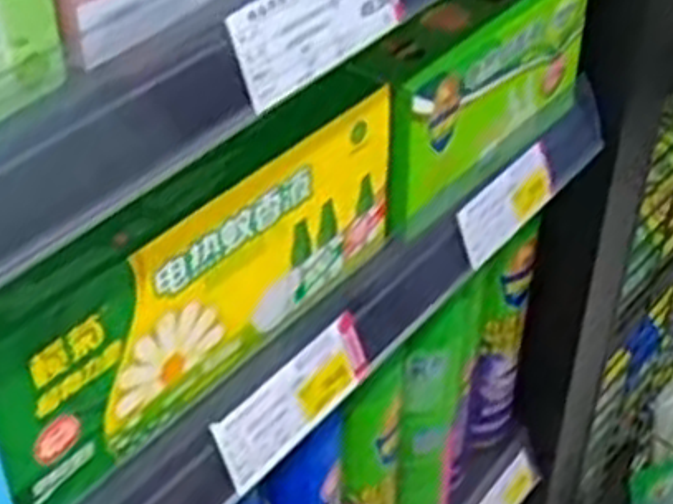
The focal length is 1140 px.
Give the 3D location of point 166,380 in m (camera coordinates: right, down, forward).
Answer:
(-0.076, 0.058, 0.517)

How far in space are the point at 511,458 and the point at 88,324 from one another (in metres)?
0.583

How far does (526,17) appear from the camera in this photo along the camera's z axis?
0.630m

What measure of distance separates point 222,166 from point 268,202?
3.0 centimetres

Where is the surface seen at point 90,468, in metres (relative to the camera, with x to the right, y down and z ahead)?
(-0.105, 0.092, 0.495)

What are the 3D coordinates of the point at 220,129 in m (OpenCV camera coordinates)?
(-0.043, -0.046, 0.429)

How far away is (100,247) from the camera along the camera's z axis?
18.15 inches

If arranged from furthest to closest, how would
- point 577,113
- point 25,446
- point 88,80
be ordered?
point 577,113, point 25,446, point 88,80

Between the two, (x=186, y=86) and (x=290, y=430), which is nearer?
(x=186, y=86)

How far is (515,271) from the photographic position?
0.858 m

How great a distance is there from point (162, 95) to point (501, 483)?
63.8cm

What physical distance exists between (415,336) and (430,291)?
51mm

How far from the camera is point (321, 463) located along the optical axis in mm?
675

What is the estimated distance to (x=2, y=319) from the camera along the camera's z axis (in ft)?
1.441

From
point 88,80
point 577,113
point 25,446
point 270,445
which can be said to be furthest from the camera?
point 577,113

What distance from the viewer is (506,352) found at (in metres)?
0.911

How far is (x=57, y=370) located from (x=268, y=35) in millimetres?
155

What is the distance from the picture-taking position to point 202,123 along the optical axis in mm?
426

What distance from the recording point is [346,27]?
460 millimetres

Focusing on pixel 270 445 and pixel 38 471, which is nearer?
pixel 38 471

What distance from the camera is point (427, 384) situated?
0.760m

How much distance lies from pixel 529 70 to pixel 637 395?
67.5 cm

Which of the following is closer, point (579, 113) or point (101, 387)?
point (101, 387)
